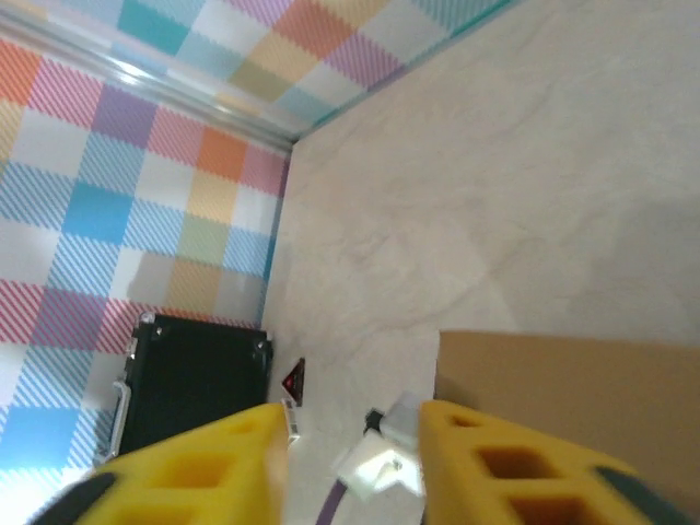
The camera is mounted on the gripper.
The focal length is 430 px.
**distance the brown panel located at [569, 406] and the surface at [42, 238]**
29.1 in.

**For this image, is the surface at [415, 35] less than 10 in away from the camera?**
No.

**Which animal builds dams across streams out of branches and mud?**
The beaver

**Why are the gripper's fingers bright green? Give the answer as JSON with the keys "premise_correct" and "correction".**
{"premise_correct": false, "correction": "The gripper's fingers are yellow, not green."}

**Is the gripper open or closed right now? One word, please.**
Open

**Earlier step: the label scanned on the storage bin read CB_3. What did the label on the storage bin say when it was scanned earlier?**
It read CB_3

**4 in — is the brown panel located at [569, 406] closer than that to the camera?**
No.

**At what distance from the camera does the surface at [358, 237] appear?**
23.5 in.

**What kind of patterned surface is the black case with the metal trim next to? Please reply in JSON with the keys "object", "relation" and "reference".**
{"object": "black case", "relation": "next to", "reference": "multicoloured checkered surface"}

